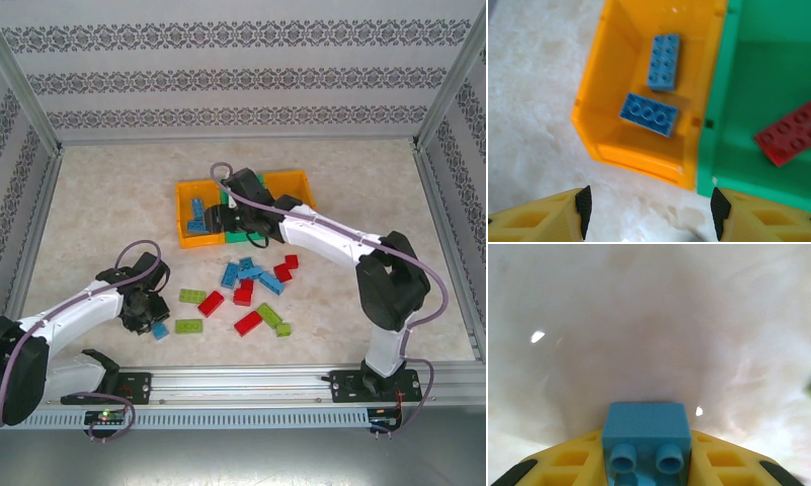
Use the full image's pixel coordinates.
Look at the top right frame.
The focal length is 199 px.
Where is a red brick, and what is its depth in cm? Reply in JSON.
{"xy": [786, 136], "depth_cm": 16.8}
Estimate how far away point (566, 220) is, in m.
0.070
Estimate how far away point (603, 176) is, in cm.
25.2
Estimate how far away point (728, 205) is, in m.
0.075
